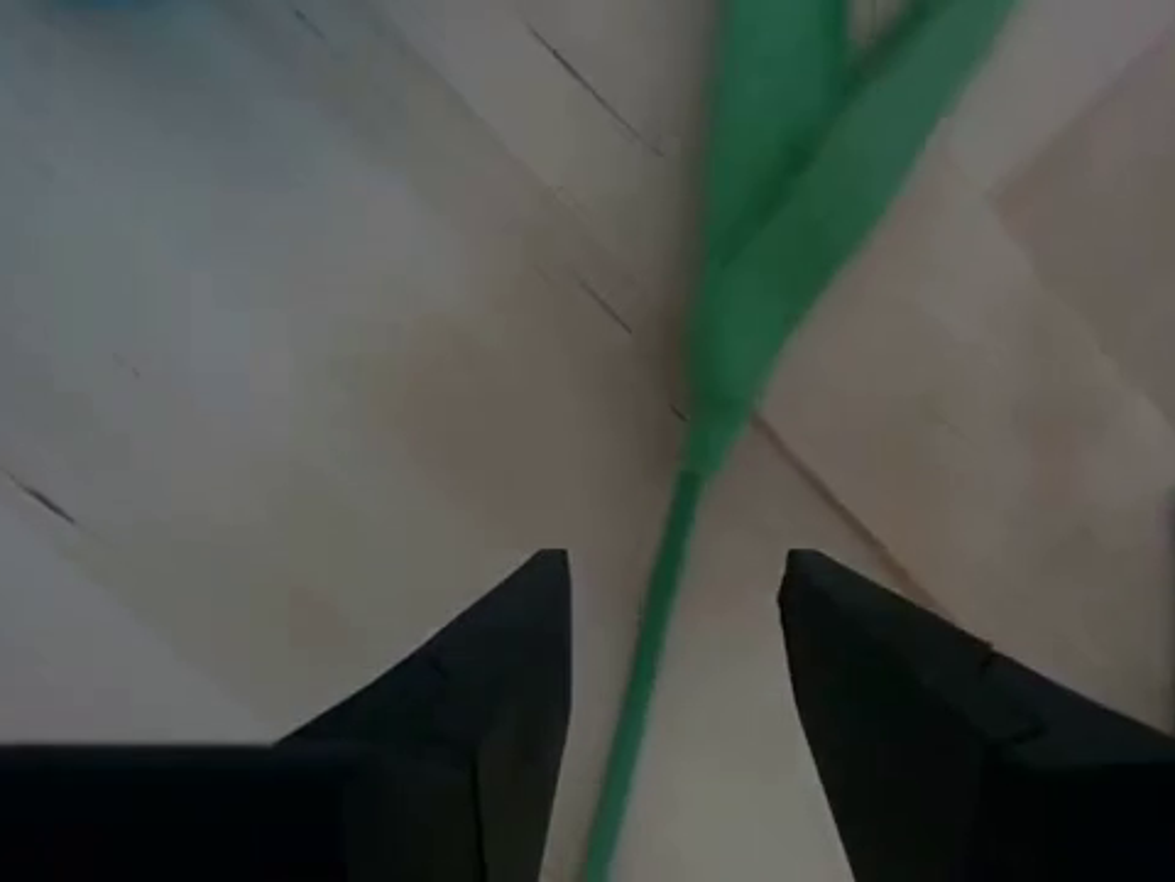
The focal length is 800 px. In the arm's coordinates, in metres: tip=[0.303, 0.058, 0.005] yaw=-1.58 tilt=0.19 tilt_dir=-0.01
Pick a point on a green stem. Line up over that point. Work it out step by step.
Green stem: at (664, 589)
Spot straight below the gripper: (680, 552)
Error right in the image ≈ -0.002 m
Error up in the image ≈ -0.006 m
Image right, in the arm's axes = (cos(yaw), sin(yaw)) = (cos(-1.58), sin(-1.58)) = (-0.009, -1.000)
Image up, in the arm's axes = (-sin(yaw), cos(yaw)) = (1.000, -0.009)
Move = error right * image right + error up * image up = -0.002 * (-0.009, -1.000) + (-0.006) * (1.000, -0.009) = (-0.006, 0.002) m
Target = tip + move = (0.303, 0.058) + (-0.006, 0.002) = (0.297, 0.060) m
Length of the move = sqrt((-0.006)^2 + 0.002^2) = 0.006 m
Already lined up (within 0.02 m)? 0.006 < 0.02, so yes
